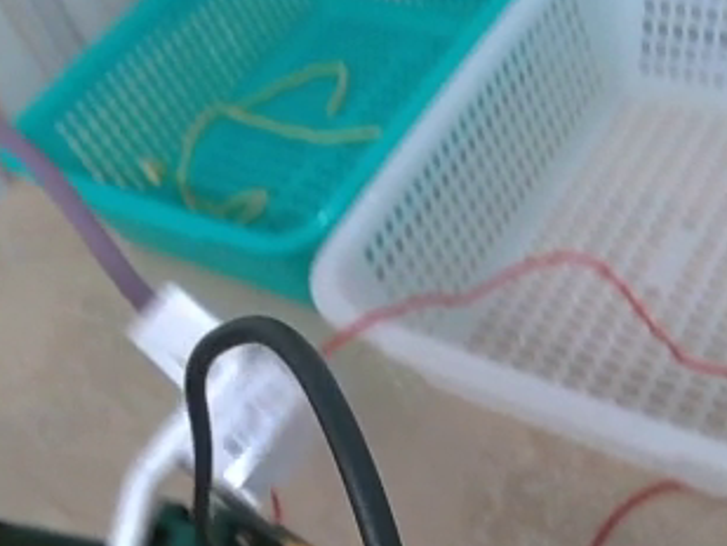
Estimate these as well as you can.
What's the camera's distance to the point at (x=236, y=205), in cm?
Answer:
66.1
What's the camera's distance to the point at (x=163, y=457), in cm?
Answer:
22.4
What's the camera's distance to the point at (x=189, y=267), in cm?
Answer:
65.0
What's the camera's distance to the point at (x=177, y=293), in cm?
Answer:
26.3
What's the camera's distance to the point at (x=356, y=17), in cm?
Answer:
78.7
